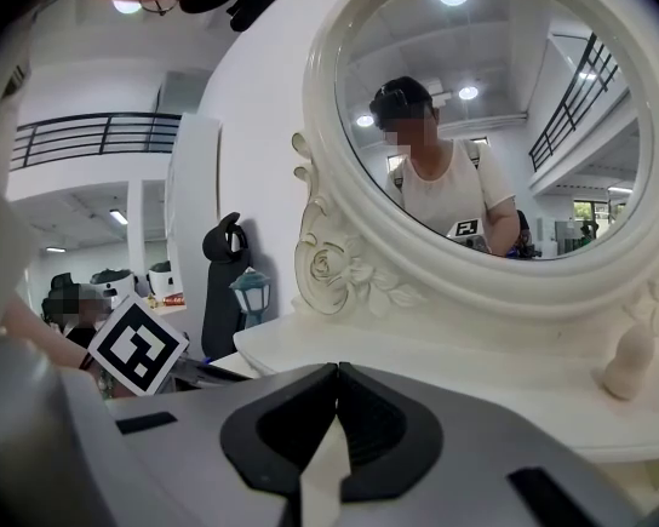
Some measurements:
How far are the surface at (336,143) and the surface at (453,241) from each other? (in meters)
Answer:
~0.201 m
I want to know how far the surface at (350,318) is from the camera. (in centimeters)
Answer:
26.2 cm or so.
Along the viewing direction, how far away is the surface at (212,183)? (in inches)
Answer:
39.0 in, roughly.
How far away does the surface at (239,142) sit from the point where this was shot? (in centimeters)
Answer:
I'd say 76.8 cm.
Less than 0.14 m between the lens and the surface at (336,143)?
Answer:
Nope.
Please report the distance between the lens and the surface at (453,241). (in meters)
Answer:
I'd say 0.156 m.
